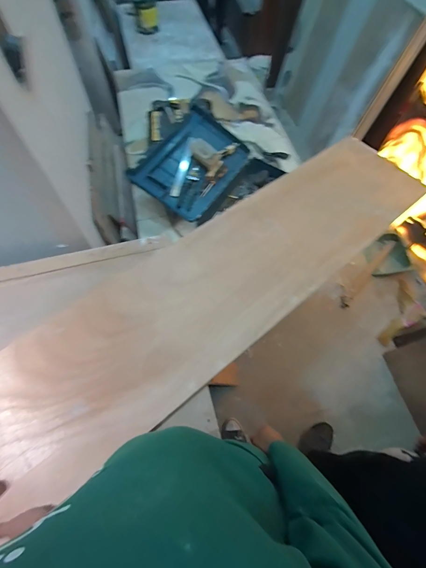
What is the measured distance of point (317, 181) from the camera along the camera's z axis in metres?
1.001

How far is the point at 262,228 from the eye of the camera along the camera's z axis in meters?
0.904

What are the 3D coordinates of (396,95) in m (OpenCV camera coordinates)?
(0.993, -1.021, 1.500)

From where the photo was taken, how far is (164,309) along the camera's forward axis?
2.561 feet

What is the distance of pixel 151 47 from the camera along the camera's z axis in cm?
174.9

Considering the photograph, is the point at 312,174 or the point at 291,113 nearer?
the point at 312,174

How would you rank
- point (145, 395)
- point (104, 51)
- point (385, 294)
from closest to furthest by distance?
point (145, 395) → point (385, 294) → point (104, 51)

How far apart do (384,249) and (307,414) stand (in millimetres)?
1118

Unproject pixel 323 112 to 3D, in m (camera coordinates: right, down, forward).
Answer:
(0.774, -1.200, 1.946)

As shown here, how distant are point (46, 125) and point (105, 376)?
0.674m

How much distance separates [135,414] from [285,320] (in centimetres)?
104.3

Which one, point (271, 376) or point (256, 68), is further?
point (256, 68)

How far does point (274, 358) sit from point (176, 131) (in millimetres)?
1179

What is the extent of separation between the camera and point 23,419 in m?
0.648

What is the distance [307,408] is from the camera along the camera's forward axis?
4.378 ft

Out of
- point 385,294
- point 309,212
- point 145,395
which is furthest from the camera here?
point 385,294

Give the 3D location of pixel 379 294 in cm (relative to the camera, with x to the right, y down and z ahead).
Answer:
(97.9, 6.2, 163.6)

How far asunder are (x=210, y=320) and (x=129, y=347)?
227 mm

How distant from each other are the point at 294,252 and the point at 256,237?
12.8 cm

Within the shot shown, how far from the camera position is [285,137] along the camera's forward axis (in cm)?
139.0

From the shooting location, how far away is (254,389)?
4.557 feet

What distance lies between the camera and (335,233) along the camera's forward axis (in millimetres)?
903

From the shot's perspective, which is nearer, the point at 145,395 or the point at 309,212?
the point at 145,395
